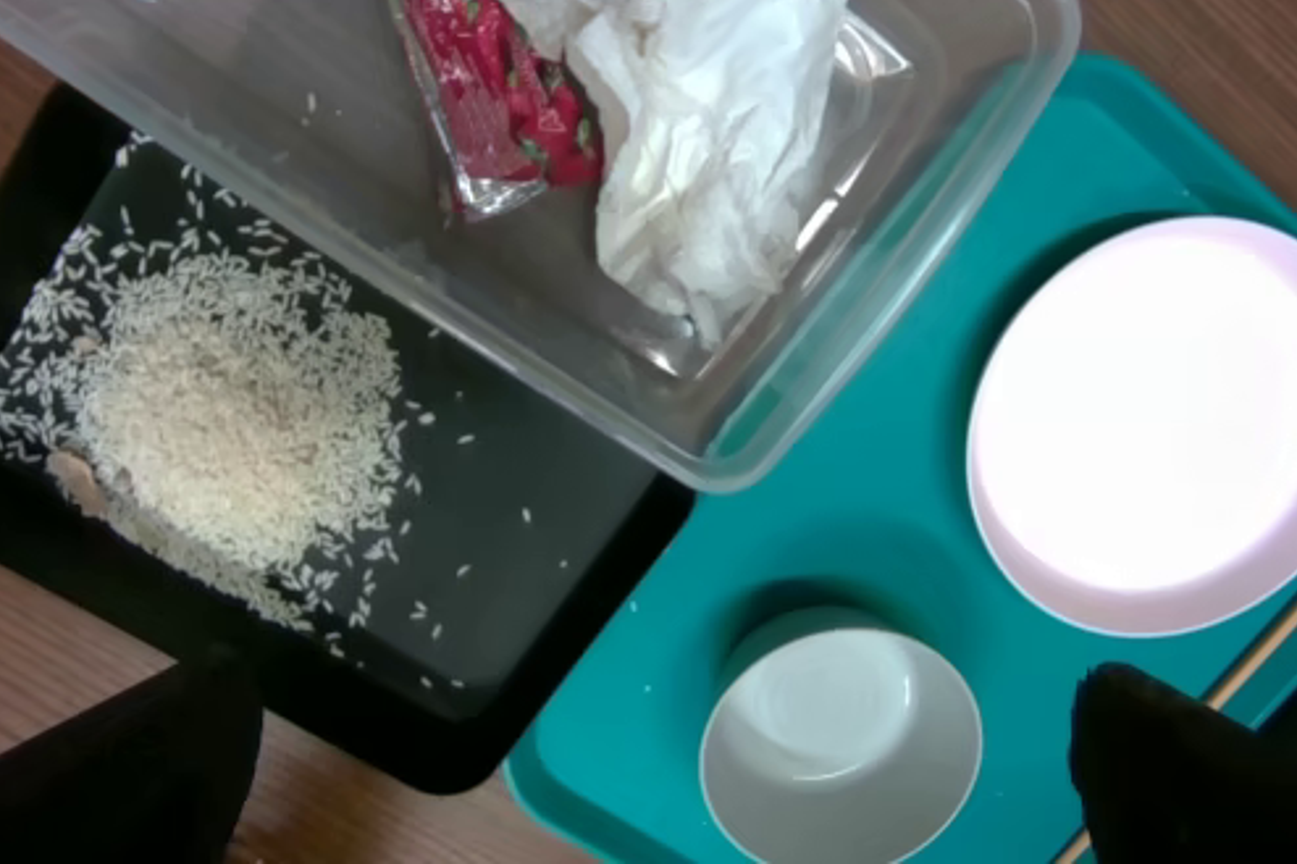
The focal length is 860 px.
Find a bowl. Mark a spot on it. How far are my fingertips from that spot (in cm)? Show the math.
Where the fingertips would meet: pixel (661, 696), depth ≈ 9.5 cm
Bowl: pixel (844, 723), depth ≈ 40.6 cm
Ahead = object depth − fingertip depth = 40.6 − 9.5 = 31.1 cm
Right of the fingertips ≈ 8.4 cm
Down from the fingertips ≈ 12.3 cm
Total distance = √(ahead² + right² + down²) = √(31.1² + 8.4² + 12.3²) = 34.5 cm
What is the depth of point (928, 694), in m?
0.387
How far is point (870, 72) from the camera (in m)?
0.335
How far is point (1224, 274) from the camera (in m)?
0.367
